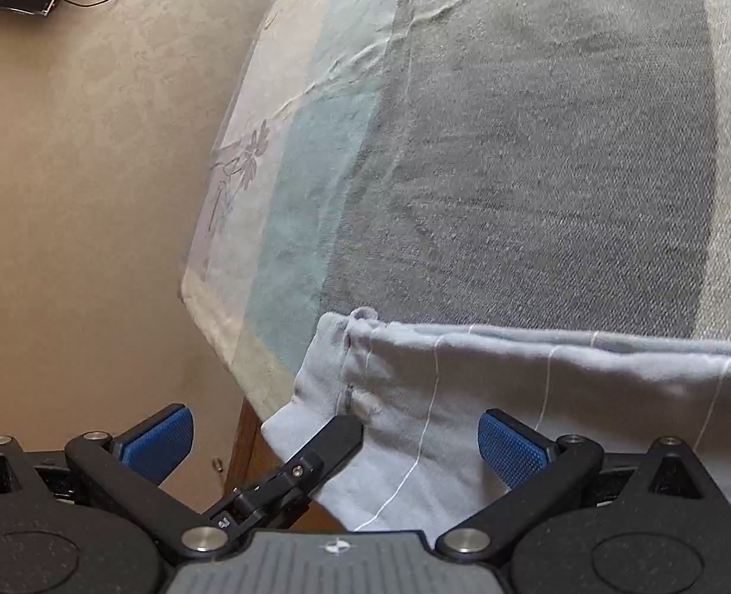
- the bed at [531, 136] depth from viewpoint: 16.9 cm.
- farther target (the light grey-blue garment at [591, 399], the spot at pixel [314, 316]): The spot at pixel [314, 316].
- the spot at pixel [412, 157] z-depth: 24.3 cm.
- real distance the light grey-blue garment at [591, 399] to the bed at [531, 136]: 10.9 cm.
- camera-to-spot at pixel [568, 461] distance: 7.9 cm.
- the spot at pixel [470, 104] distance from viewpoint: 20.5 cm.
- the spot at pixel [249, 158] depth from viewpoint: 59.3 cm.
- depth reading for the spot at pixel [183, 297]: 78.6 cm.
